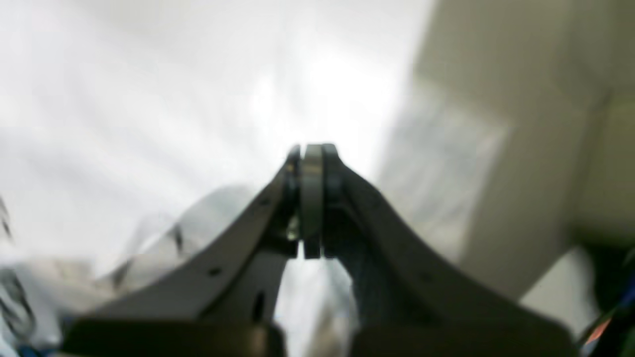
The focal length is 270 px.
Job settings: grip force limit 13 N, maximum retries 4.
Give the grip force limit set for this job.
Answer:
13 N
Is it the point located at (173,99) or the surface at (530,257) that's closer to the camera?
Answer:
the point located at (173,99)
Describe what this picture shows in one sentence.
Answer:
A blurry close-up shows a dark, pointed gripper in front of rumpled white material that looks like cloth, with a grey-brown area on the right.
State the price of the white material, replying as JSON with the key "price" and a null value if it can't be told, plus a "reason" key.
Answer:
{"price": null, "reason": "The photo doesn't show what the white material costs."}
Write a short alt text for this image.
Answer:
Dark gripper over blurry white material
